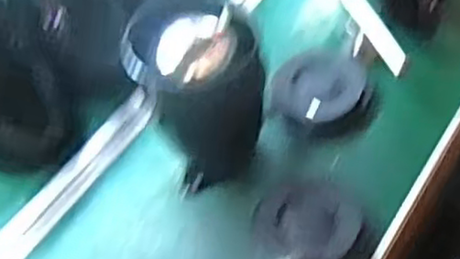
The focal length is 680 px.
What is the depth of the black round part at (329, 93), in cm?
83.5
